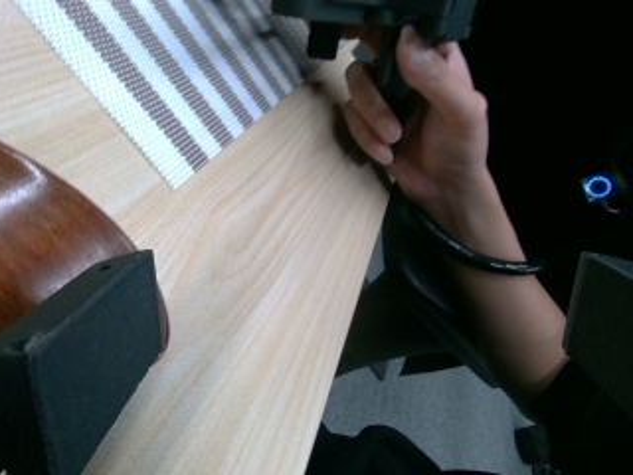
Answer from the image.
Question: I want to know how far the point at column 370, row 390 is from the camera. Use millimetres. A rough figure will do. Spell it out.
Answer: One thousand three hundred fourteen millimetres

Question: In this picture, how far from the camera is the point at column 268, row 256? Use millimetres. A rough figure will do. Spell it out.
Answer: One hundred seventy-seven millimetres

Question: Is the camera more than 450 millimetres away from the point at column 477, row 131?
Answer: No

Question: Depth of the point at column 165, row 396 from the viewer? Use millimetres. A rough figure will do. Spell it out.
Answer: One hundred twenty millimetres

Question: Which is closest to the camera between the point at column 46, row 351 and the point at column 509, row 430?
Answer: The point at column 46, row 351

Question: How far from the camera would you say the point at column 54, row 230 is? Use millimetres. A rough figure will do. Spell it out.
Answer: Ninety-six millimetres

